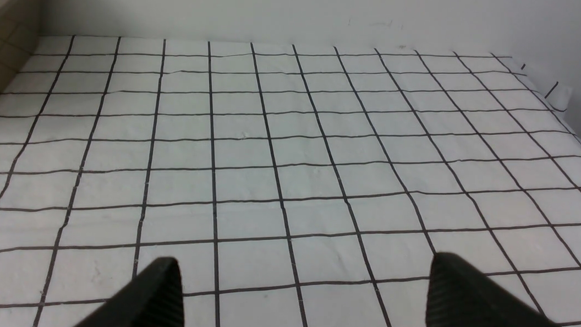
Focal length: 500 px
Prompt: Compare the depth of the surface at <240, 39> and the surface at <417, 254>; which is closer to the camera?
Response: surface at <417, 254>

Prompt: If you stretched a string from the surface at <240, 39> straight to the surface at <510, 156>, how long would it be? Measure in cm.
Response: 32

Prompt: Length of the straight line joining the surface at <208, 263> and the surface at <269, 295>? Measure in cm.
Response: 4

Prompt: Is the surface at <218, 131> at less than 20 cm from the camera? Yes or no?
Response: no

